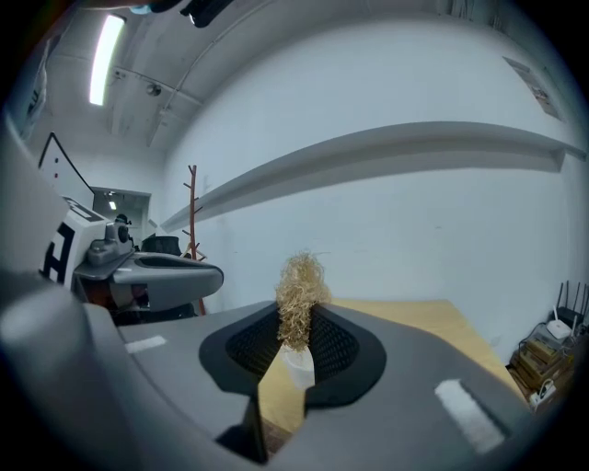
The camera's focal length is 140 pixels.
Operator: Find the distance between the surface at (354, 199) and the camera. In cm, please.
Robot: Measured from the camera, the surface at (354, 199) is 62.5 cm away.
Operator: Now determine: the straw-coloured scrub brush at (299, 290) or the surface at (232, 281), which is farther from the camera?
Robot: Of the straw-coloured scrub brush at (299, 290) and the surface at (232, 281), the more remote from the camera is the surface at (232, 281).
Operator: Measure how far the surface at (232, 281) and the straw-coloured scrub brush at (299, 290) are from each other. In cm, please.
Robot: Measured in 3D, the distance from the surface at (232, 281) to the straw-coloured scrub brush at (299, 290) is 117.3 cm.
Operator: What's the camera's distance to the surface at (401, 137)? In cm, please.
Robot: The camera sees the surface at (401, 137) at a depth of 45.8 cm.
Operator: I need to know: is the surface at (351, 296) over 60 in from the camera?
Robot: nope
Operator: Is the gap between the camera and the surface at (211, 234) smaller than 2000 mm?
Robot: yep
